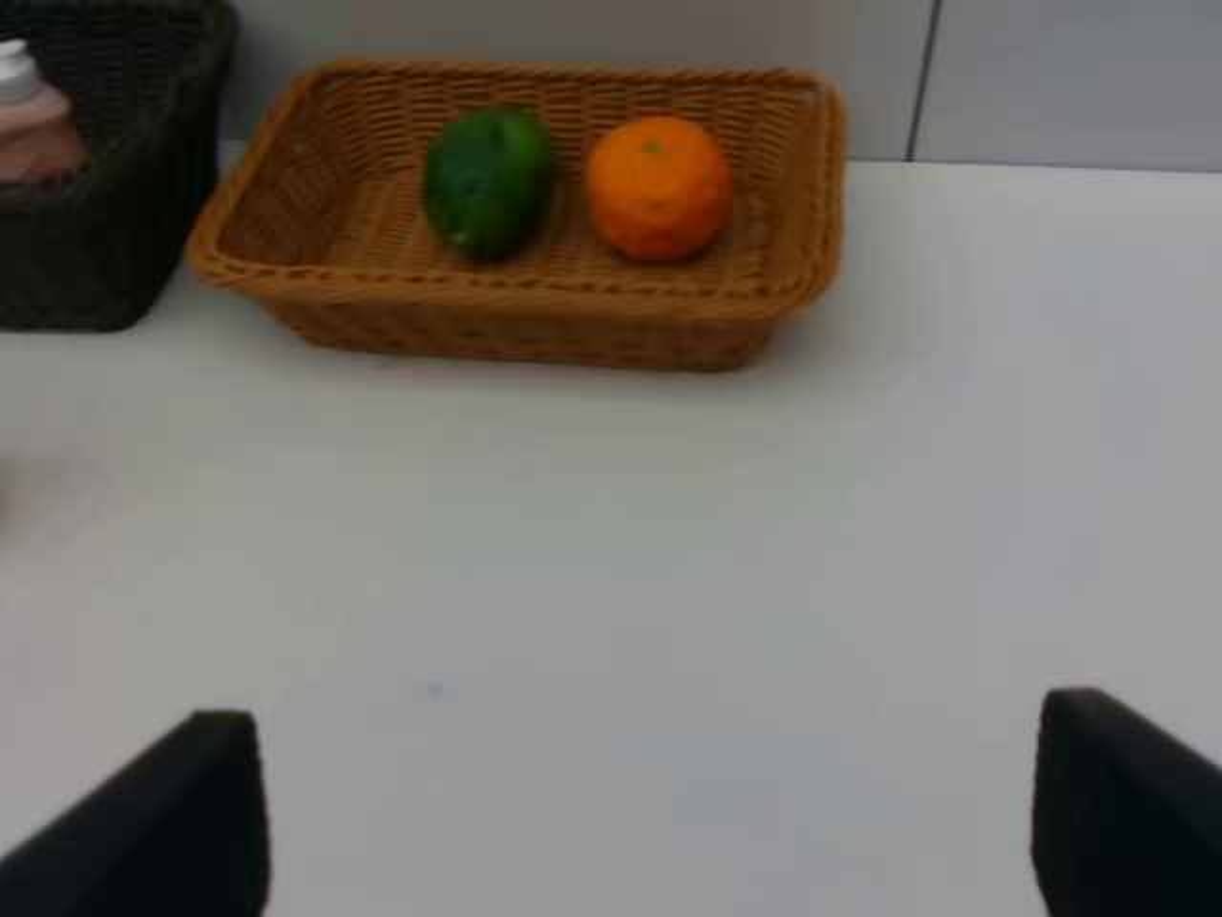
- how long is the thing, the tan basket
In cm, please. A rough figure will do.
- 30 centimeters.
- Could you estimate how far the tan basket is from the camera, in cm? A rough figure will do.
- 52 centimeters.
